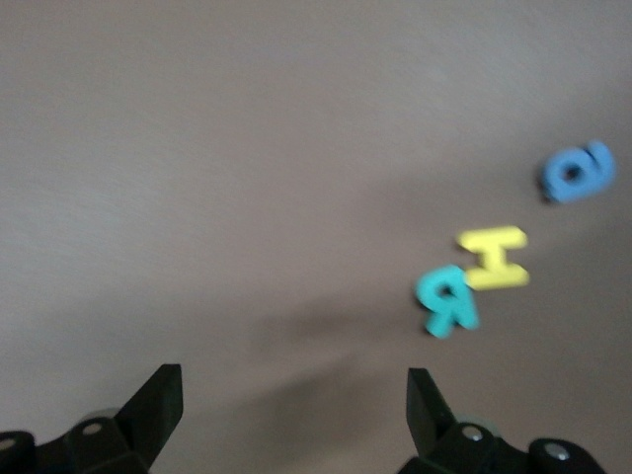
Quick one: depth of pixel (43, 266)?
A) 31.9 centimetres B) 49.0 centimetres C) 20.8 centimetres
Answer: C
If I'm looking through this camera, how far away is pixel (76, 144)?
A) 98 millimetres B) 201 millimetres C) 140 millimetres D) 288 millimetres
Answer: B
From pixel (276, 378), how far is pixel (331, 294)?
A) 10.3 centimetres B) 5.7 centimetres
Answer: B
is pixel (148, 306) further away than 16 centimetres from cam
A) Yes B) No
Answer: A
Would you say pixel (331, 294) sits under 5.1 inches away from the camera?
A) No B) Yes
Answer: A
